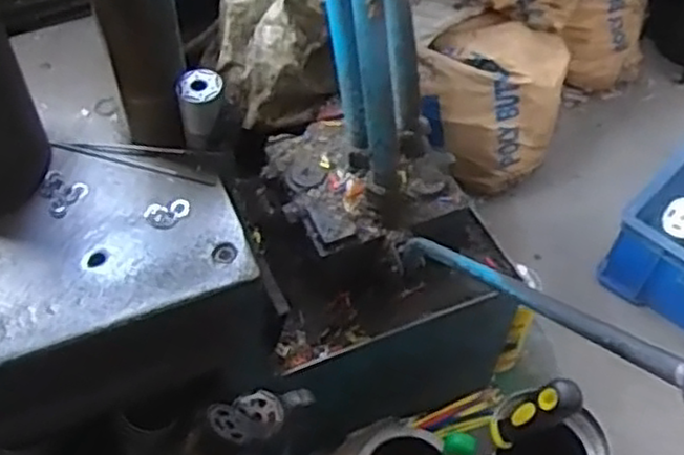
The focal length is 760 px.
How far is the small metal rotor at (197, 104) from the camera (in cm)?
66.6
